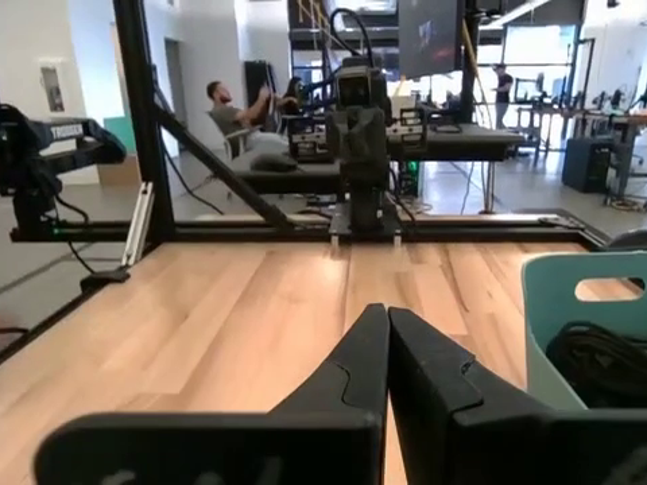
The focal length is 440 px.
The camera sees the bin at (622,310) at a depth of 353mm.
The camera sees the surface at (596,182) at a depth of 4280mm.
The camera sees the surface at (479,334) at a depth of 466mm.
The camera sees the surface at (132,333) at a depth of 496mm.
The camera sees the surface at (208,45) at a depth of 5285mm.
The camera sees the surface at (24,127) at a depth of 711mm.
